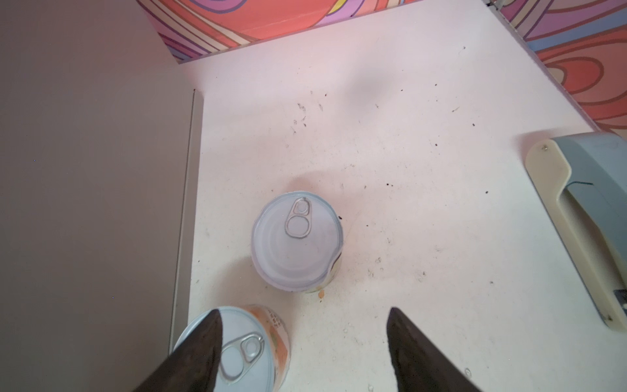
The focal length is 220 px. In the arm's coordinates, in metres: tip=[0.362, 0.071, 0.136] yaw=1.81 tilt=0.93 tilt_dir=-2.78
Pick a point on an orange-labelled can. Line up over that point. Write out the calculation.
Orange-labelled can: at (250, 350)
Where the gripper would land: (320, 314)
Offset right in the picture: about -0.044 m
Offset up in the picture: about -0.019 m
Picture right, in the arm's axes = (cos(yaw), sin(yaw)) = (cos(1.81), sin(1.81)) = (-0.237, 0.972)
Picture up, in the arm's axes = (-sin(yaw), cos(yaw)) = (-0.972, -0.237)
Move = offset right * picture right + offset up * picture up = -0.044 * (-0.237, 0.972) + (-0.019) * (-0.972, -0.237) = (0.029, -0.038) m
Target = tip + move = (0.362, 0.071) + (0.029, -0.038) = (0.391, 0.033) m
Length of the move = sqrt(0.029^2 + (-0.038)^2) = 0.048 m
Lined up to begin with (within 0.02 m)? 0.048 >= 0.02, so no
